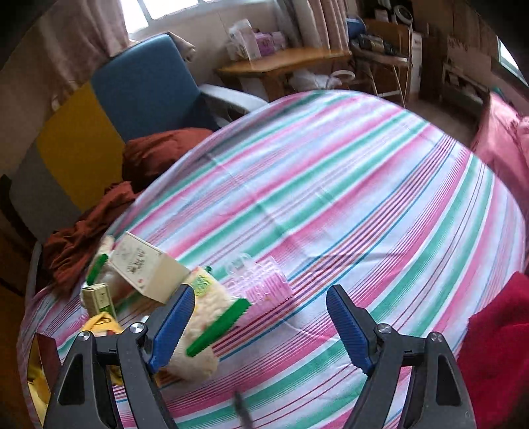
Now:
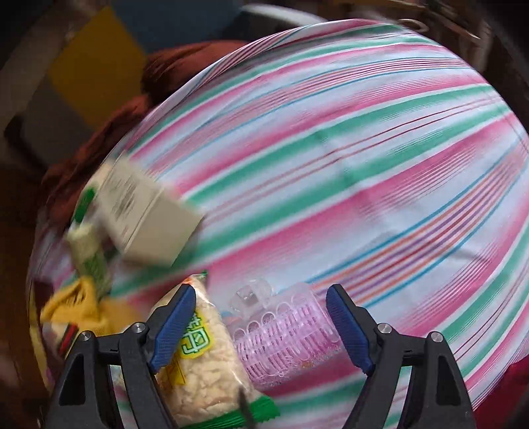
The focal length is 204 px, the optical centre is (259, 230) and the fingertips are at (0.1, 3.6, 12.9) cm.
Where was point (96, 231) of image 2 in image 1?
[108, 289]
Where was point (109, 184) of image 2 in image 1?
[122, 251]
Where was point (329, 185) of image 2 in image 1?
[268, 238]
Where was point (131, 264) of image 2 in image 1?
[139, 312]
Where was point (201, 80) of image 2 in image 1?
[176, 171]
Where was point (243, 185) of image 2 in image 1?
[215, 248]
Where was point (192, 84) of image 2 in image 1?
[169, 175]
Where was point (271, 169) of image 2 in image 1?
[231, 235]
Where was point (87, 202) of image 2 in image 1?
[99, 266]
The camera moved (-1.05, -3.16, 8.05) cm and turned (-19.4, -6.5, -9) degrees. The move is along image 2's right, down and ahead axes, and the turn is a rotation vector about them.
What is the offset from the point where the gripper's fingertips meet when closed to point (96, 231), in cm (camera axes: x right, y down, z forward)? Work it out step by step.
Same point in image 1: (108, 289)
Lens distortion: large, but it mostly cancels out here
Corrected for the turn = (108, 289) rotated by (19.4, 6.5, 9) degrees = (142, 197)
Parallax in x = 142 − 96 = 46 px
Pixels from centre = 142 − 259 = -117 px
Depth = (focal length × move right − pixels from centre × move ahead) ÷ parallax = (204 × (-1.05) − (-117) × 8.05) ÷ 46 = (-214.2 − (-941.85)) ÷ 46 = 727.65 ÷ 46 = 15.8 cm
Right of the camera ≈ -16.6 cm
Down from the camera ≈ 0.1 cm
From the fingertips = (right, down, depth) − fingertips = (-16.6, 0.1, 15.8) − (0.1, 3.6, 12.9) = (-16.7, -3.5, 2.9) cm
Between the fingers? no
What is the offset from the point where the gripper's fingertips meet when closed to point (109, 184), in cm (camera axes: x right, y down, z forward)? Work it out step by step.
Same point in image 1: (122, 251)
Lens distortion: large, but it mostly cancels out here
Corrected for the turn = (122, 251) rotated by (19.4, 6.5, 9) degrees = (153, 162)
Parallax in x = 153 − 109 = 44 px
Pixels from centre = 153 − 259 = -106 px
Depth = (focal length × move right − pixels from centre × move ahead) ÷ parallax = (204 × (-1.05) − (-106) × 8.05) ÷ 44 = (-214.2 − (-853.3)) ÷ 44 = 639.1 ÷ 44 = 14.5 cm
Right of the camera ≈ -13.7 cm
Down from the camera ≈ -4.2 cm
From the fingertips = (right, down, depth) − fingertips = (-13.7, -4.2, 14.5) − (0.1, 3.6, 12.9) = (-13.8, -7.8, 1.6) cm
Between the fingers? no
